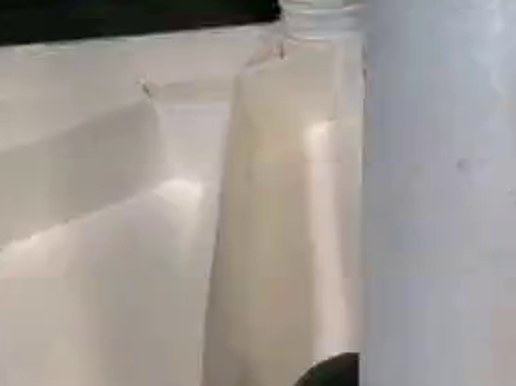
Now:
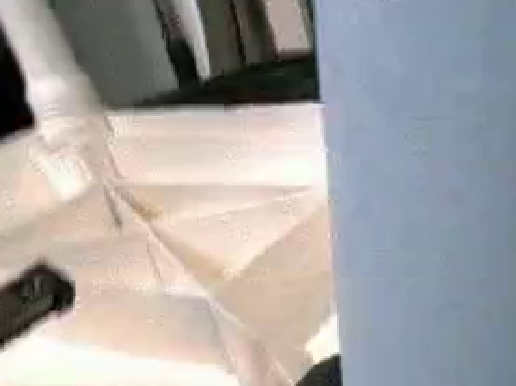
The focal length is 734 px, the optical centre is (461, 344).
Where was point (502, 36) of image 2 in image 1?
moved
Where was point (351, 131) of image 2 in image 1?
moved
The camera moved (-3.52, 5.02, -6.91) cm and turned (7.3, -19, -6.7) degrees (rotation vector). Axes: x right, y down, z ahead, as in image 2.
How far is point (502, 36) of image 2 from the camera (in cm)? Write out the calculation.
In image 1: it moved, so can't triangulate
Depth by eye ≈ 4.0 cm
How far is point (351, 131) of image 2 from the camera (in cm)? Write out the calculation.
In image 1: it moved, so can't triangulate
Depth by eye ≈ 5.1 cm
